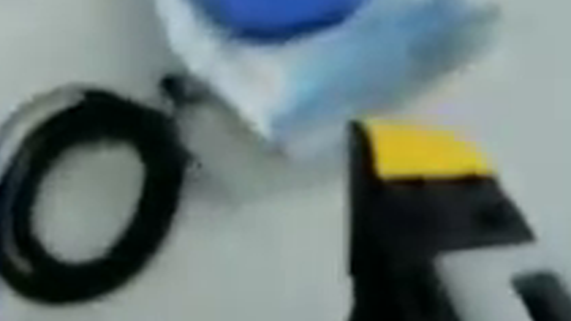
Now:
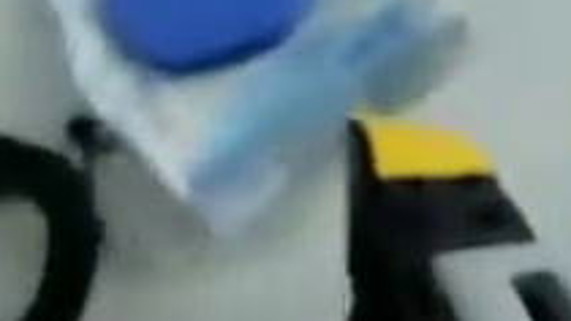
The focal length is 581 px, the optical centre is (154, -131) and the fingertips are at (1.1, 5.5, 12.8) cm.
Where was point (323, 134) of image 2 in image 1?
[379, 94]
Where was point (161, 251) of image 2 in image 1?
[248, 182]
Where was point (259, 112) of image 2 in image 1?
[330, 73]
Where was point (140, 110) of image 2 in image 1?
[228, 68]
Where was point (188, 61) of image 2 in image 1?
[271, 29]
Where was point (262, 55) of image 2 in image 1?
[332, 28]
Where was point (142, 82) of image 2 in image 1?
[230, 46]
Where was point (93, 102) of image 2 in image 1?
[186, 61]
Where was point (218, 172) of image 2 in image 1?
[297, 120]
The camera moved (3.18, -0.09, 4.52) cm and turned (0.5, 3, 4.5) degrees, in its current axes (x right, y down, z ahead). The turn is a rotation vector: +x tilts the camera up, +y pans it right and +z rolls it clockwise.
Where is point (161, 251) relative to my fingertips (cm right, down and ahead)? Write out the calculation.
Same point in image 1: (248, 182)
Lens distortion: too large to triangulate
Depth by eye ≈ 16.6 cm
Right of the camera ≈ 0.2 cm
Down from the camera ≈ 13.0 cm
Offset = (right, down, depth) - fingertips = (0.2, 13.0, 16.6) - (1.1, 5.5, 12.8) = (-0.9, 7.5, 3.8) cm
Is that point where the fingertips would close? no
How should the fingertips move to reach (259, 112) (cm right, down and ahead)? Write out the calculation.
Same point in image 1: (330, 73)
Lens distortion: too large to triangulate
Depth by eye ≈ 17.4 cm
Right of the camera ≈ 3.4 cm
Down from the camera ≈ 7.9 cm
Offset = (right, down, depth) - fingertips = (3.4, 7.9, 17.4) - (1.1, 5.5, 12.8) = (2.3, 2.4, 4.6) cm
Is that point where the fingertips would close? no
